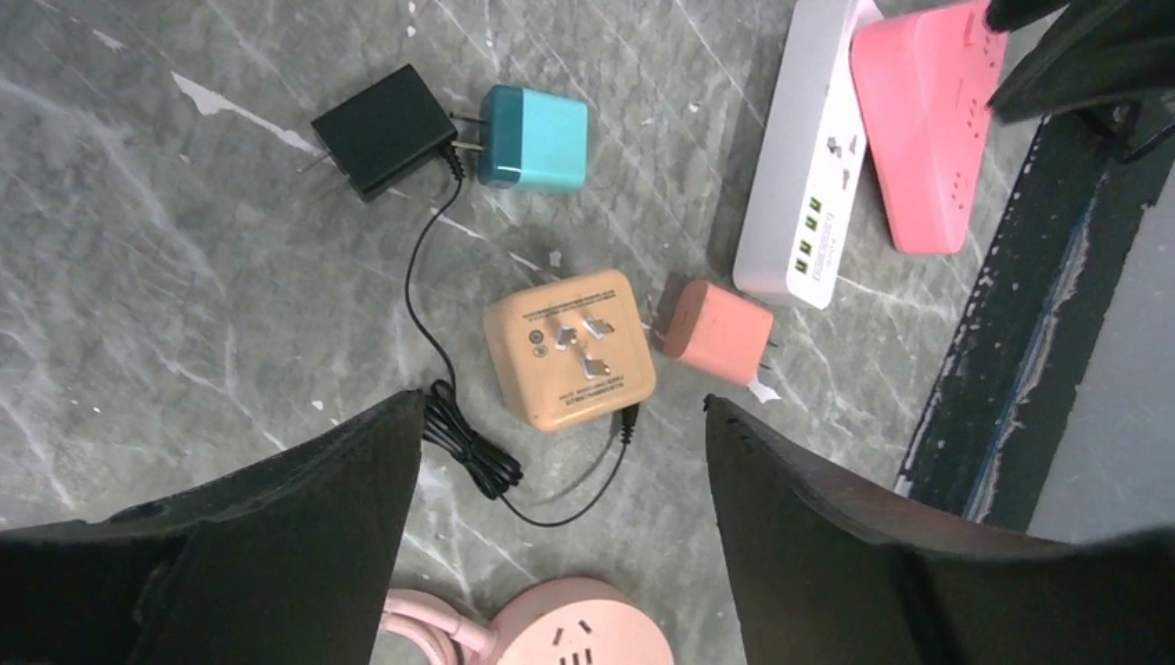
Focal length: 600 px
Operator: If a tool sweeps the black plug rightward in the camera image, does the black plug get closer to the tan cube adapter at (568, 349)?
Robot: yes
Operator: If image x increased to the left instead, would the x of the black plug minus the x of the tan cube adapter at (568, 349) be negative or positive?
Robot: positive
